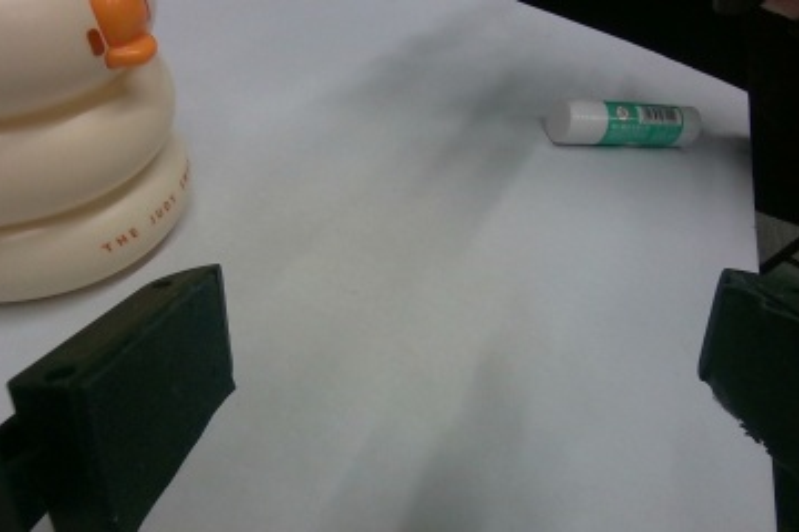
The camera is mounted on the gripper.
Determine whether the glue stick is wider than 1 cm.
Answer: yes
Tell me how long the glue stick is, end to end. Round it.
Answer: Best guess, 10 cm.
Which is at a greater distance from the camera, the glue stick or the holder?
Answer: I'd go with the glue stick.
